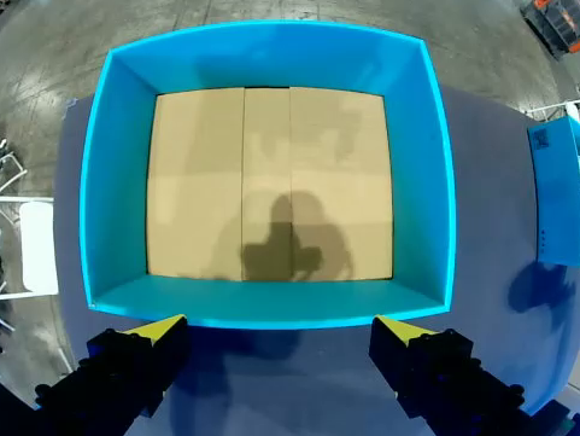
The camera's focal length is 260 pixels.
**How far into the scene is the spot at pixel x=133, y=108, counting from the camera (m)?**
~0.27 meters

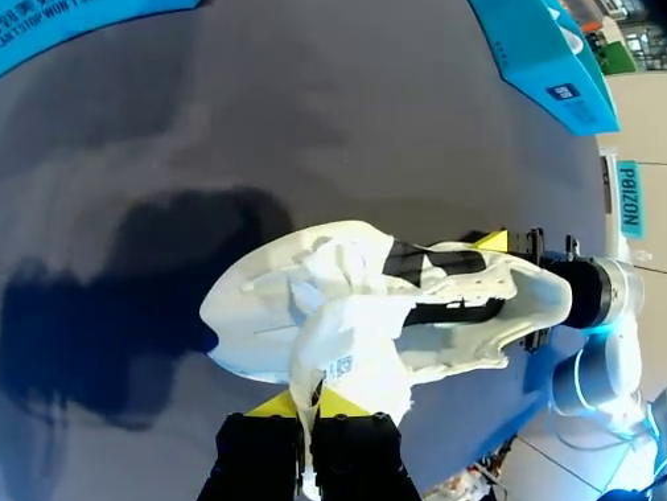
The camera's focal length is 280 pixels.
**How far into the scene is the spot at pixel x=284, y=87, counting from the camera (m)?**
~0.20 meters

